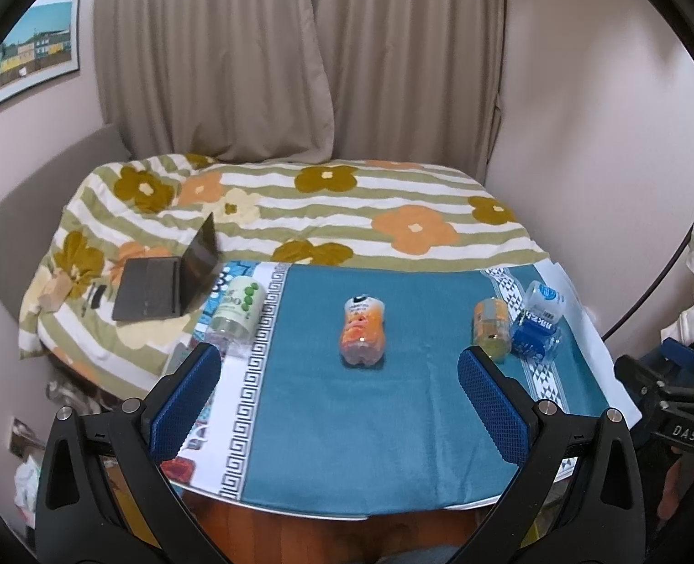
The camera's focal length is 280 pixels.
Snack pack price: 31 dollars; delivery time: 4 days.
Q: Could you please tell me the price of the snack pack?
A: 31 dollars
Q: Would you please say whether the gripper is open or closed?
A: It is open
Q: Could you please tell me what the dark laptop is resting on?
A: The dark laptop is on the striped, flowered bedding.
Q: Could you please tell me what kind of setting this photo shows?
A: A bedroom
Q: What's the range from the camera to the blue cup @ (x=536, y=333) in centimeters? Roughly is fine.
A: 35
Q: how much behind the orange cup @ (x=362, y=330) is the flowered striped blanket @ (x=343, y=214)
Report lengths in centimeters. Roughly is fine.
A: 62
